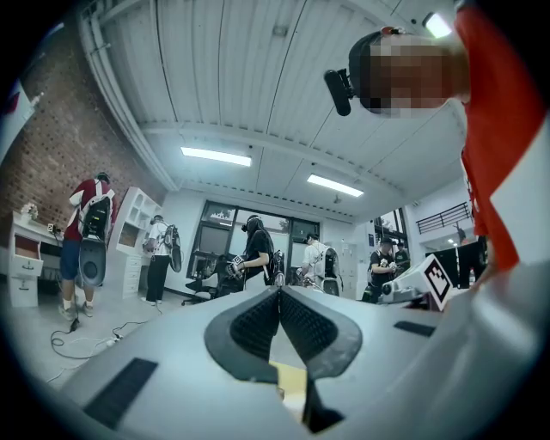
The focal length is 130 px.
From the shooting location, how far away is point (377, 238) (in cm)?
474.4

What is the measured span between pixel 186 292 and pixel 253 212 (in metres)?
2.814

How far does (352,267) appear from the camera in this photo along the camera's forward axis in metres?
3.317

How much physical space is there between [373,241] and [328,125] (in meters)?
4.670

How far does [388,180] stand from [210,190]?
445.9 cm

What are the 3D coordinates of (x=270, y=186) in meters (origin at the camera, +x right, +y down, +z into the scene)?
(-0.144, -0.869, 3.209)

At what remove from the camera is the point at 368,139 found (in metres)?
1.574

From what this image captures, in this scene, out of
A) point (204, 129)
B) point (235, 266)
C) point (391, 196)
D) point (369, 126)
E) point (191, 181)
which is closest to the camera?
point (235, 266)

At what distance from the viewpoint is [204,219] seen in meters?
3.412

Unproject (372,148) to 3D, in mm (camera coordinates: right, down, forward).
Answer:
(1594, -1195, 1688)

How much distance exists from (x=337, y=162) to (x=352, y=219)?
9.784ft

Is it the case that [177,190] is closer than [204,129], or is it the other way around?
[204,129]

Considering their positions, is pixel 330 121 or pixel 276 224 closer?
pixel 330 121

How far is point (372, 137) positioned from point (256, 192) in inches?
116.14

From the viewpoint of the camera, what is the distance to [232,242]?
11.218 ft

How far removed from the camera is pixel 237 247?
341.8 cm

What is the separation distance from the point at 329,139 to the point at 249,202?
2572 millimetres

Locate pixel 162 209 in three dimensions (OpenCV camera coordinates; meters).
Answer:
(-3.095, -0.306, 2.889)

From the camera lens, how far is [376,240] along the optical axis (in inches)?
181.66

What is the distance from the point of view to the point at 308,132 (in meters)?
1.715

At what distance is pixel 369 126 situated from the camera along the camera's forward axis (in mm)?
1372

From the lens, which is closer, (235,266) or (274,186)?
(235,266)

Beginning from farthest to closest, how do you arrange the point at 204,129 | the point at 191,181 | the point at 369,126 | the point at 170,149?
the point at 191,181
the point at 170,149
the point at 204,129
the point at 369,126
